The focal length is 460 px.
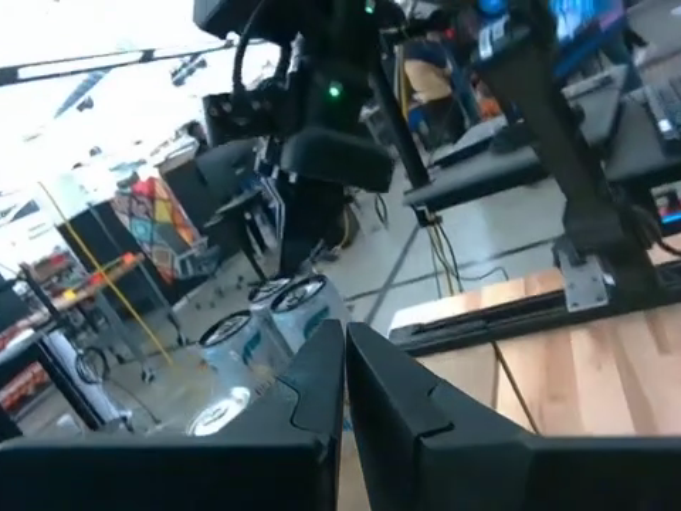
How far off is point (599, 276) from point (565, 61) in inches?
23.71

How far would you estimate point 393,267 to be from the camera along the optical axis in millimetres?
3592

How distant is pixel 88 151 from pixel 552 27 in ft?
16.38

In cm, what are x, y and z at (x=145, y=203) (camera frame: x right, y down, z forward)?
(-200.9, -53.4, 457.0)

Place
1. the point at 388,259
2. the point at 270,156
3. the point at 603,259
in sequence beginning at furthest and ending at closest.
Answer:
the point at 388,259, the point at 603,259, the point at 270,156

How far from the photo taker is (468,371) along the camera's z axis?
0.68 metres

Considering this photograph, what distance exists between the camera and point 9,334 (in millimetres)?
2765

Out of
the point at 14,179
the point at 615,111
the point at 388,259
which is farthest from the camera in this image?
the point at 14,179

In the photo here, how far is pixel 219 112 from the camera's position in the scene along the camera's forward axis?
0.29 m

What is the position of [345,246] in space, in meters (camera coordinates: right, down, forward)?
(0.039, -0.094, 4.712)

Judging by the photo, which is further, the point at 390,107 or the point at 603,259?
the point at 390,107

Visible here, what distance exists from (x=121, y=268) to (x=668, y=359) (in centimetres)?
423.9

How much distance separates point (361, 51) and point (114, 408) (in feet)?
11.31

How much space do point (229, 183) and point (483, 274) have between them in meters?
2.53

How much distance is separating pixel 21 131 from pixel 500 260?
437.9 centimetres

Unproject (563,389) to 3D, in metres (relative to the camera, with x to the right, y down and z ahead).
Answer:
(0.265, 0.160, 0.568)

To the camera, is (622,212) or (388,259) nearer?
(622,212)

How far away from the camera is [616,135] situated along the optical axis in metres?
1.03

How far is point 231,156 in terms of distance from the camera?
4.21 metres

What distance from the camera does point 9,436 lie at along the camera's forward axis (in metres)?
2.65

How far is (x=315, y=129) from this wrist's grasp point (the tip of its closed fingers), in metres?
0.17

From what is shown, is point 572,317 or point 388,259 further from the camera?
point 388,259

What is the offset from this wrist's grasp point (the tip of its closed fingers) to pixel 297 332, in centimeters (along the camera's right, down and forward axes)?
(-3.3, 3.6, 22.2)

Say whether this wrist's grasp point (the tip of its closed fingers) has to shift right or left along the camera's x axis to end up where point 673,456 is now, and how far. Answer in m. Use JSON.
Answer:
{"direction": "right", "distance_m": 0.024}

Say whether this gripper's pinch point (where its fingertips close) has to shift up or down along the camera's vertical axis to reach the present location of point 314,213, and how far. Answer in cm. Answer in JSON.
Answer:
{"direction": "up", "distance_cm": 5.0}

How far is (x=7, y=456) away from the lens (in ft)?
0.10

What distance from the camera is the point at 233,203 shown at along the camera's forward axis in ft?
14.04
